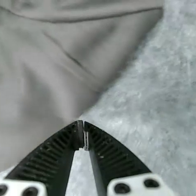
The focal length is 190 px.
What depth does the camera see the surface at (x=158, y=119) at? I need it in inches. The surface at (x=158, y=119) sits about 5.2 inches away.
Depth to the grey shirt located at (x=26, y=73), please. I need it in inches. It's about 4.7 inches away.
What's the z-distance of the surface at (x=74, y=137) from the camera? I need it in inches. It's about 4.5 inches away.
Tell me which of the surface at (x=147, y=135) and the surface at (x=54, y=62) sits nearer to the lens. Closer: the surface at (x=54, y=62)
